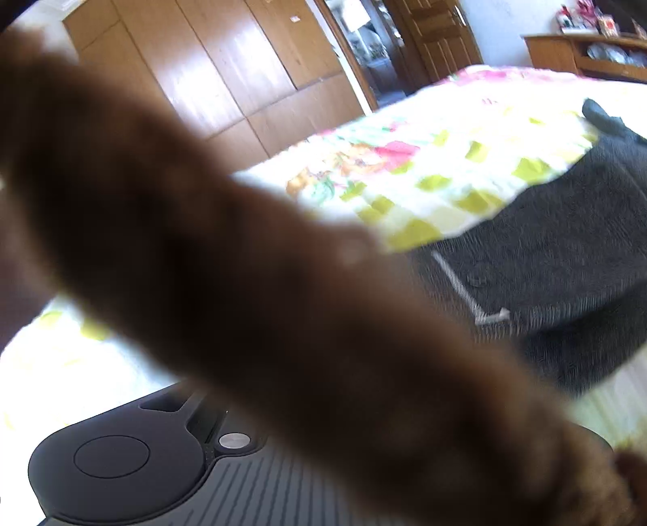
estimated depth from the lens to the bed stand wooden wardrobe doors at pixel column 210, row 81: 1.68 metres
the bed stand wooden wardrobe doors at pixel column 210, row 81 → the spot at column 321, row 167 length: 1.64 metres
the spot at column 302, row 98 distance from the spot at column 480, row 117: 1.74 metres
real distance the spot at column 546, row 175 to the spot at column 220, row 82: 2.12 metres
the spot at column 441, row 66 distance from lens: 2.29 metres
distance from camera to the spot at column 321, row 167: 0.73 metres
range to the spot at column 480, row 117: 0.56 metres
